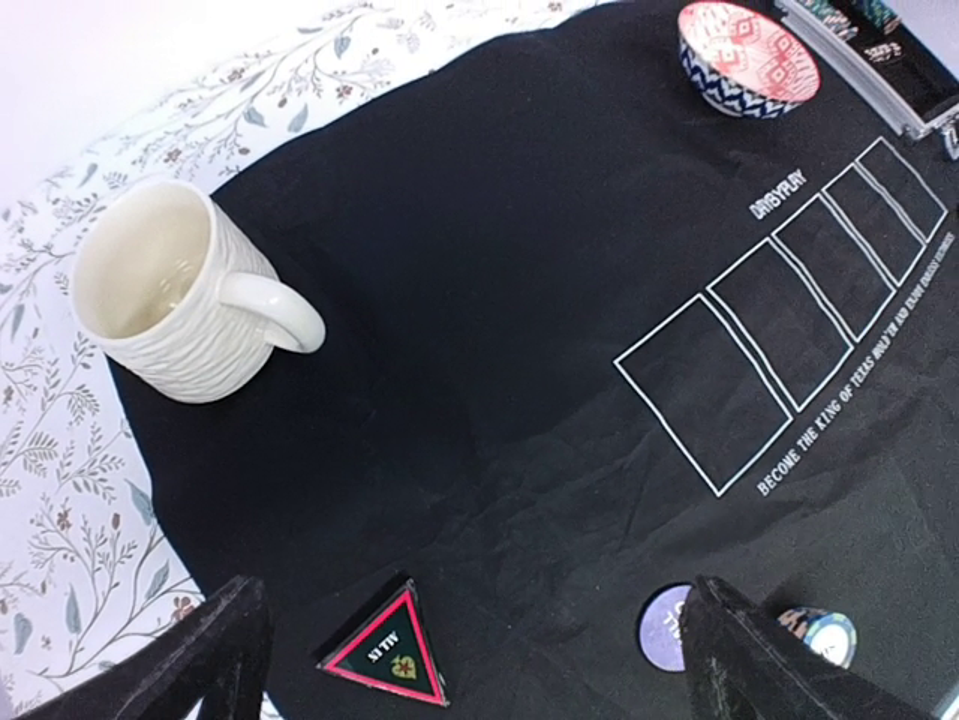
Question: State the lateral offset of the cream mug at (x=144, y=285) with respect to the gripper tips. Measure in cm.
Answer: It comes to 19.4 centimetres left.

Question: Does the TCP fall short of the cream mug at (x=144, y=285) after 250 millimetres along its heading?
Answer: No.

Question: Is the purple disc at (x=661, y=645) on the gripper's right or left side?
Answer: It's right for the purple disc at (x=661, y=645).

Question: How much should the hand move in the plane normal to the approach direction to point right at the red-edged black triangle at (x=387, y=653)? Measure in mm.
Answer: Move 43 millimetres left and 137 millimetres down.

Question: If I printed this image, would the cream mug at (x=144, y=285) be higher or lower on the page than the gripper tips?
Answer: The cream mug at (x=144, y=285) is higher in the image.

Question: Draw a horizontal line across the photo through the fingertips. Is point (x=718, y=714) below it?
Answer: Yes.

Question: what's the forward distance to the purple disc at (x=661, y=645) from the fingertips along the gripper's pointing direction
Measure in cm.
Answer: Estimated 7.3 centimetres.

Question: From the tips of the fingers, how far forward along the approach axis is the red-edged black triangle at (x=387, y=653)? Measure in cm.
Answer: About 7.0 centimetres.

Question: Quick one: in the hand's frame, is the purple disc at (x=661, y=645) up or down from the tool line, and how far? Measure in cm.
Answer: It's 14.3 centimetres down.

